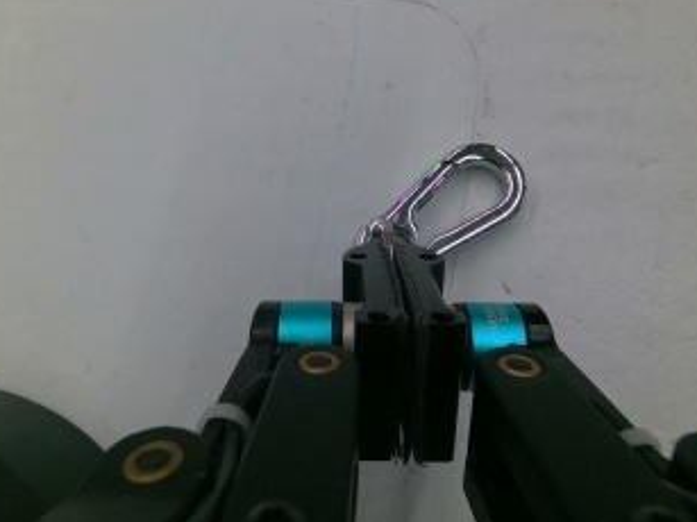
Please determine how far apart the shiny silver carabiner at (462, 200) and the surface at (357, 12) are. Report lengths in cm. around 6.6 centimeters
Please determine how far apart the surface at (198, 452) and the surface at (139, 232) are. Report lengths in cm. around 10.2 centimeters
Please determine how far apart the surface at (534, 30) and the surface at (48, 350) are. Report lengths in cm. around 16.4 centimeters
